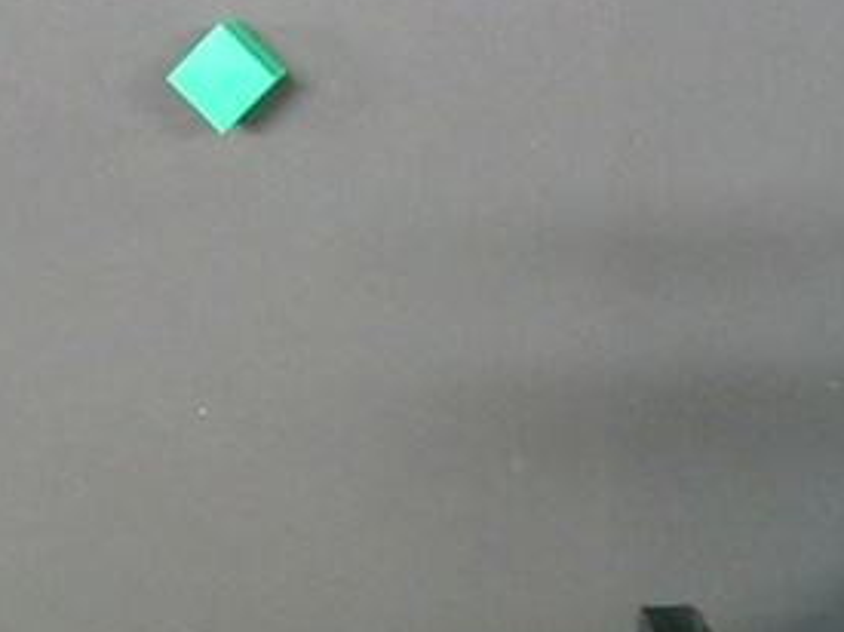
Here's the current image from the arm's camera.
What's the minimum gripper opening that fits around the green cube?
Answer: approximately 1.6 inches
Tell me how far into the scene the green cube sits, measured from the camera.
Answer: approximately 20.6 inches
